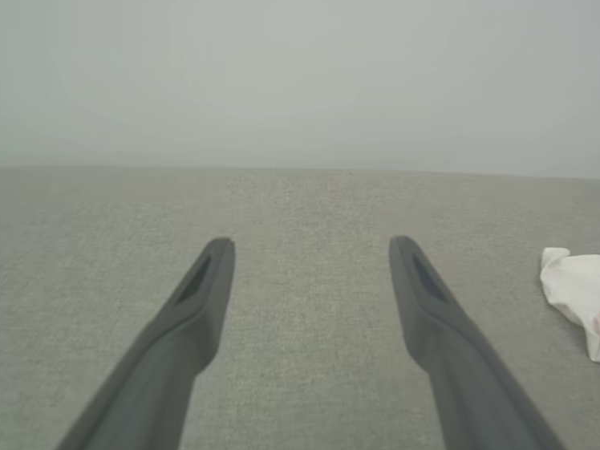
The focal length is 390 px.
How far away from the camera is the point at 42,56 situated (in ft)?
1.571

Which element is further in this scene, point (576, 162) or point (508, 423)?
point (576, 162)

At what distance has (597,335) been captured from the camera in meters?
0.216

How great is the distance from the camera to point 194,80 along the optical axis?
1.645 feet

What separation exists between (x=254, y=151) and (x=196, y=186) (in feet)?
0.680

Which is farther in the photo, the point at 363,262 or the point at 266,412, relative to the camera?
the point at 363,262

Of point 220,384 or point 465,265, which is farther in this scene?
point 465,265

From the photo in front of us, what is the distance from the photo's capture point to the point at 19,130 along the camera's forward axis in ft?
1.743

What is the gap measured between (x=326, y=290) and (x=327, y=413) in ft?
0.263

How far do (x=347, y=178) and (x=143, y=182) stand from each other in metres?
0.192

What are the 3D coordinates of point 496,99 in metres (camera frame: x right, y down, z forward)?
(0.274, -0.176, 0.530)

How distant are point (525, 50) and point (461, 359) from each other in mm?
562

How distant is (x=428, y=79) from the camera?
1.673 ft

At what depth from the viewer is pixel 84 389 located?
0.197 meters

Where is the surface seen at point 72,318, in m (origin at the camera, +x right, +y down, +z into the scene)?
(-0.130, 0.053, 0.231)

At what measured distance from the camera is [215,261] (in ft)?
0.297

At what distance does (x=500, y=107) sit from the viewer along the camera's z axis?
1.761 ft

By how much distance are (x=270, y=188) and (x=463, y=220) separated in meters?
0.174

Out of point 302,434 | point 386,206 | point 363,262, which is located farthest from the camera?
point 386,206

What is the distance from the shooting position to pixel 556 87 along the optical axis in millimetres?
521

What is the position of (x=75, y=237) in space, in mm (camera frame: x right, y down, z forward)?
(-163, 9, 293)

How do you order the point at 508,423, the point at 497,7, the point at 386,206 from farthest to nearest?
the point at 497,7 > the point at 386,206 > the point at 508,423

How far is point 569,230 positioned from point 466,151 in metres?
0.277
